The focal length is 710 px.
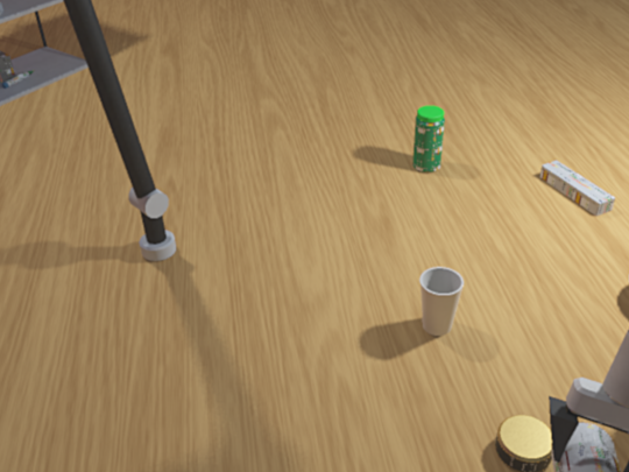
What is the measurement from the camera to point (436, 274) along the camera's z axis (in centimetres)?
126.9

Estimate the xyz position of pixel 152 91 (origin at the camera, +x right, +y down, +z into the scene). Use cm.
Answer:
(-48.9, -43.5, 213.1)

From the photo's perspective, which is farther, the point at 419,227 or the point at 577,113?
the point at 577,113

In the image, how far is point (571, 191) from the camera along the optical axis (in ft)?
5.263

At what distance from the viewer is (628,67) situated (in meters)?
2.171

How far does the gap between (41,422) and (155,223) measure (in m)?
0.451

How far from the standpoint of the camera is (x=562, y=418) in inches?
31.15

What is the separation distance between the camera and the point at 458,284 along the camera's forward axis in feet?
4.103

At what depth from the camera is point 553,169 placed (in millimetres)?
1650

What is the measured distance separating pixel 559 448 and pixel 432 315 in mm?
453

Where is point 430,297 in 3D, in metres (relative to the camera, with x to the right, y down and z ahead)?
(0.200, 0.107, 1.221)

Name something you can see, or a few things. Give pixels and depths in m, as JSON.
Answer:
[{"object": "cup", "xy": [439, 304], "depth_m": 1.223}, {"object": "jar", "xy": [428, 139], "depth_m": 1.659}, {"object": "can", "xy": [524, 444], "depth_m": 1.046}]

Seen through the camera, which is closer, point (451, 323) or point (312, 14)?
point (451, 323)

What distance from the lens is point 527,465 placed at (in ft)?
3.388

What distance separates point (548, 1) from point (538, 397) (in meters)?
1.951

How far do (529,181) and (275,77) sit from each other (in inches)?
34.88

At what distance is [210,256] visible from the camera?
1482 millimetres
